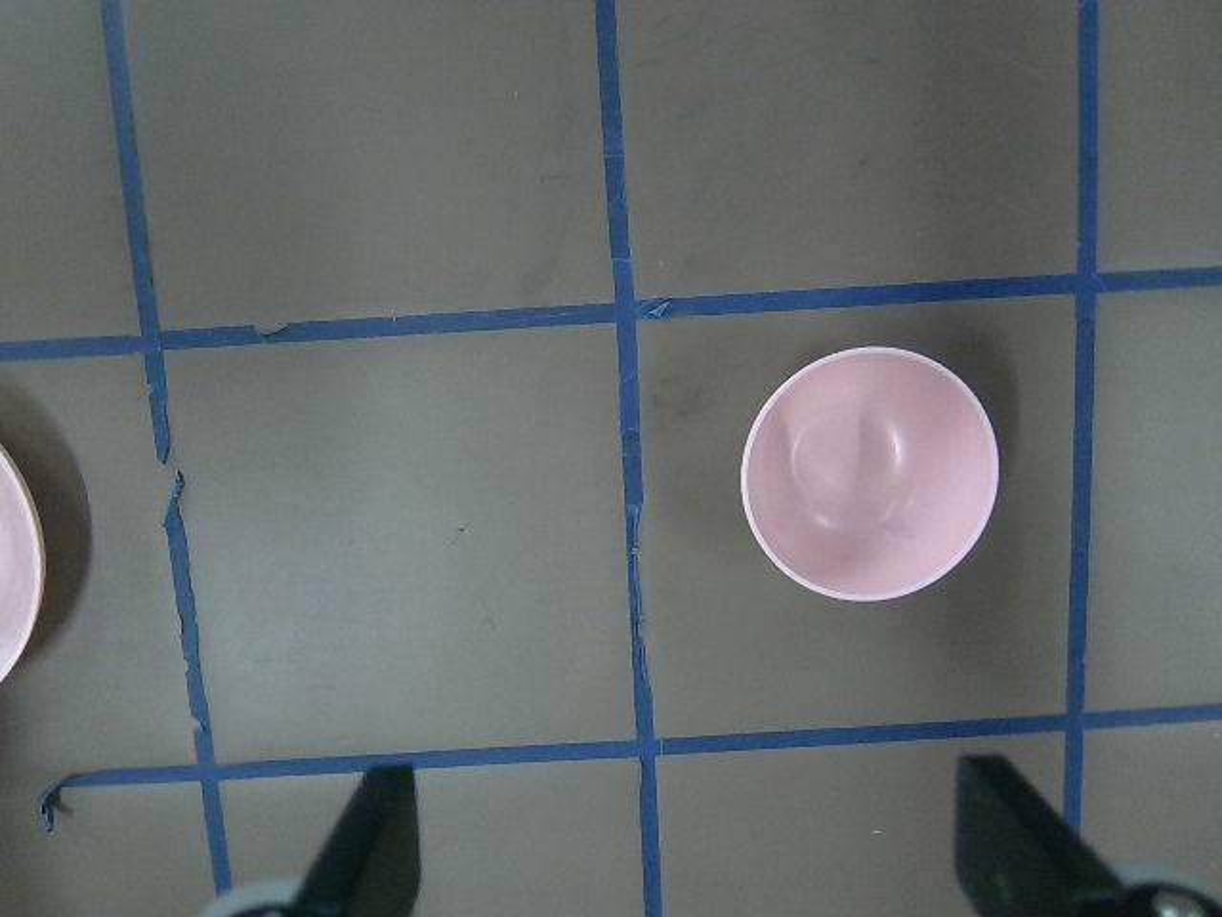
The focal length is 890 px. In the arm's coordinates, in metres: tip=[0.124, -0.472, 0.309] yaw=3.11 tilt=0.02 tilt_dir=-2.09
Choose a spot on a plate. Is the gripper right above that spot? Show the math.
Plate: pixel (12, 566)
Where the gripper would land: (637, 520)
Error right in the image ≈ -0.325 m
Error up in the image ≈ -0.014 m
Image right, in the arm's axes = (cos(yaw), sin(yaw)) = (cos(3.11), sin(3.11)) = (-1.000, 0.032)
Image up, in the arm's axes = (-sin(yaw), cos(yaw)) = (-0.032, -1.000)
Move = error right × image right + error up × image up = -0.325 × (-1.000, 0.032) + (-0.014) × (-0.032, -1.000) = (0.325, 0.004) m
New position = tip + move = (0.124, -0.472) + (0.325, 0.004) = (0.449, -0.468) m
Length of the move = √(0.325² + 0.004²) = 0.325 m
Lined up (within 0.02 m)? 0.325 ≥ 0.02, so no
